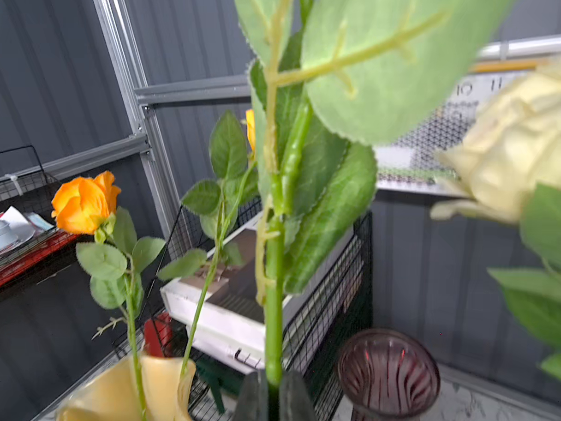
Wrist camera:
Prompt: which of point (63, 316) and point (517, 408) does the camera see from farther away
A. point (517, 408)
B. point (63, 316)
Response: B

Prompt: If you measured straight from point (63, 316) to point (41, 296) with a ruler, what would you get?
A. 3.1 centimetres
B. 25.1 centimetres
C. 6.2 centimetres
D. 12.5 centimetres
Response: C

Prompt: how much further back is point (41, 296) compared to point (82, 396)
A. 27.2 centimetres
B. 41.9 centimetres
Response: A

Prompt: Of the two, point (226, 365) and point (510, 176), which is closest to the camera?
A. point (510, 176)
B. point (226, 365)
Response: A

Prompt: How far from the camera would you say point (251, 305) is?
A. 5.5 centimetres
B. 10.1 centimetres
C. 34.8 centimetres
D. 18.8 centimetres
Response: C

